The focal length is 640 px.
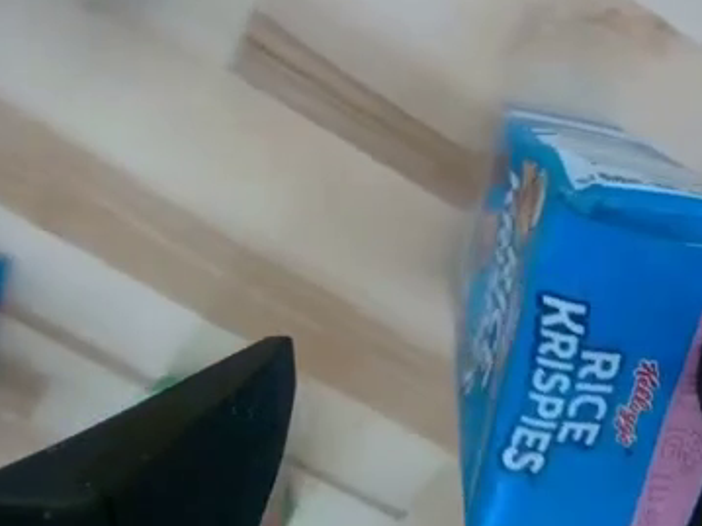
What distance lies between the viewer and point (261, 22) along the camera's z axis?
8.34 inches

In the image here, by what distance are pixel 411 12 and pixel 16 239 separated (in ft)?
0.572

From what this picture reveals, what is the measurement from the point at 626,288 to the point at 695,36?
12.9 centimetres

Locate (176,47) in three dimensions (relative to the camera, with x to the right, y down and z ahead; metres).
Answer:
(-0.057, -0.072, 0.222)

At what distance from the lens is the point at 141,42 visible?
8.81 inches

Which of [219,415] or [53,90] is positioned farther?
[53,90]

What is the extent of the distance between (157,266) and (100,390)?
6.6cm

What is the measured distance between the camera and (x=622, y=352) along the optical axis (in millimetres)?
99

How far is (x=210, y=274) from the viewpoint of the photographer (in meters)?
0.249

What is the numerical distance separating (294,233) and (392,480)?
4.40 inches

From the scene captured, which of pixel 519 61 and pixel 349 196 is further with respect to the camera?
pixel 349 196

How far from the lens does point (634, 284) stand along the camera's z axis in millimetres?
95

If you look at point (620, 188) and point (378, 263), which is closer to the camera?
point (620, 188)

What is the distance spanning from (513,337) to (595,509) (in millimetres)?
37

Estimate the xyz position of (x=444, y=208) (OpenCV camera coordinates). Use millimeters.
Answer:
(33, -19, 219)

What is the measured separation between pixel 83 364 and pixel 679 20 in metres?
0.258

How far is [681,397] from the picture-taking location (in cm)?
10.1

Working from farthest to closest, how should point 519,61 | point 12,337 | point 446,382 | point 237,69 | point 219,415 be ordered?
point 12,337 > point 446,382 > point 237,69 > point 519,61 > point 219,415

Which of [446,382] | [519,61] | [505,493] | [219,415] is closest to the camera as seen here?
[219,415]

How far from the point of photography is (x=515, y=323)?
10.1cm

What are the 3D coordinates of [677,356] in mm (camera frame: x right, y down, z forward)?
(54, 16, 99)

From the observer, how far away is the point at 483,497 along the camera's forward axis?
0.109 m

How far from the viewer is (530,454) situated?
0.106 m
